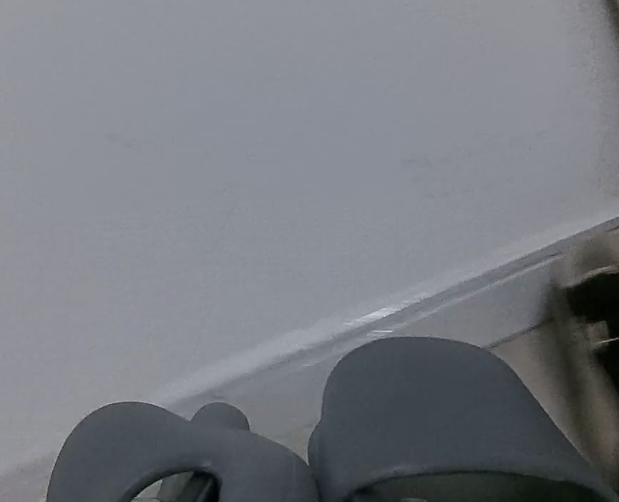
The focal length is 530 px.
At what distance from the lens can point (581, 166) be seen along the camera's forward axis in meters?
0.37

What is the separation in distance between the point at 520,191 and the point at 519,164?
0.02 m

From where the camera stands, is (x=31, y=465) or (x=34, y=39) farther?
(x=31, y=465)

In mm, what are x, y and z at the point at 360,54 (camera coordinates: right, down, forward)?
(34, -132, 338)

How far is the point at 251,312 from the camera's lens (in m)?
0.38

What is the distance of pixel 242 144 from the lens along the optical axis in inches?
13.72

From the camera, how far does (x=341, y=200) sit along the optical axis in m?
0.36

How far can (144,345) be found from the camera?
37.6cm

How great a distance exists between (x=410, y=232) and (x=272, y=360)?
134 mm

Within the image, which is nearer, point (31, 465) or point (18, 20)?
point (18, 20)

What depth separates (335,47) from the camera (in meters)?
0.34

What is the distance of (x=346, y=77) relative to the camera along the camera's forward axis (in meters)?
0.34

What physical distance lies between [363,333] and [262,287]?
7.8 centimetres

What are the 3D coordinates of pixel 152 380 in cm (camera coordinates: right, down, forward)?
(-11.8, 9.5, 37.8)

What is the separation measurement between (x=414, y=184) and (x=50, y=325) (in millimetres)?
287

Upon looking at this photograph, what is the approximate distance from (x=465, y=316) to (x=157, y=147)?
0.24m

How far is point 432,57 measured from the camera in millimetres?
342

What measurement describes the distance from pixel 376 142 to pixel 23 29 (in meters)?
0.26

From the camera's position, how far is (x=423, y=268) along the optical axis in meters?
0.38

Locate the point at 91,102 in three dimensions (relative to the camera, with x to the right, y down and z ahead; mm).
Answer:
(-144, -105, 331)
